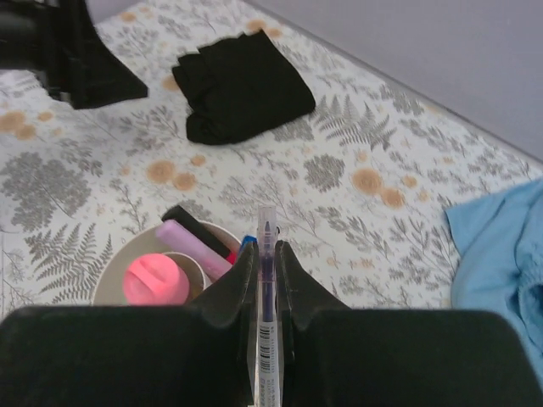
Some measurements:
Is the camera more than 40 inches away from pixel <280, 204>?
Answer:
no
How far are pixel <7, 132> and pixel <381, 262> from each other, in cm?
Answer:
58.6 centimeters
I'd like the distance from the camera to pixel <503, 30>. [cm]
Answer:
41.3 centimeters
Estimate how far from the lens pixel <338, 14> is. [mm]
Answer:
565 millimeters
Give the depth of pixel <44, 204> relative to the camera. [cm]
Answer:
44.9 centimeters
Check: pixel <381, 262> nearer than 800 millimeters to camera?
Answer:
yes
